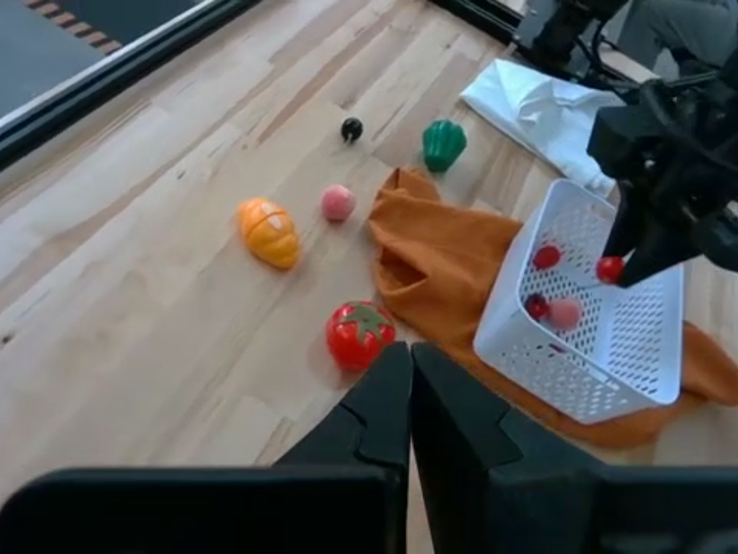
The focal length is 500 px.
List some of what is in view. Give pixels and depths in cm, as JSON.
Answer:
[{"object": "dark ball", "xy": [352, 130], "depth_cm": 54.1}, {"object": "green pepper", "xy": [445, 143], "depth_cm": 54.5}, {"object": "tomato", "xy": [359, 333], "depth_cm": 37.5}]

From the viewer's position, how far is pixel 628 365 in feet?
1.461

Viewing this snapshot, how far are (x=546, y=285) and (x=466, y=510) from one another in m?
0.479

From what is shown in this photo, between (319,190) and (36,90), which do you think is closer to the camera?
(319,190)

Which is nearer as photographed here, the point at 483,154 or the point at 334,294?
the point at 334,294

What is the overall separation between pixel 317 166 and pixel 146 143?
0.163 metres

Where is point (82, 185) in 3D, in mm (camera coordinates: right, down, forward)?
(-244, -78, 424)

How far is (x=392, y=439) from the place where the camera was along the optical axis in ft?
0.211

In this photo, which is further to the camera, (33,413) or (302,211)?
(302,211)

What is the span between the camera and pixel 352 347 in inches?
14.69

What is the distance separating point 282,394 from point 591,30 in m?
0.737

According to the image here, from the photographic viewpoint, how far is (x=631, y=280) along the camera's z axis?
0.407 meters

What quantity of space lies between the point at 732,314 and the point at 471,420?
67.4 centimetres

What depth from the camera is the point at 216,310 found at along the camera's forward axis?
402 mm

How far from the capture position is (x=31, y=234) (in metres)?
0.388

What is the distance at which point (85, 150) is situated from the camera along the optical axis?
0.443 meters

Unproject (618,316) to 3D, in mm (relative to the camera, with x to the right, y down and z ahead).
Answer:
(257, 40, 508)

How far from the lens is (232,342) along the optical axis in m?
0.391
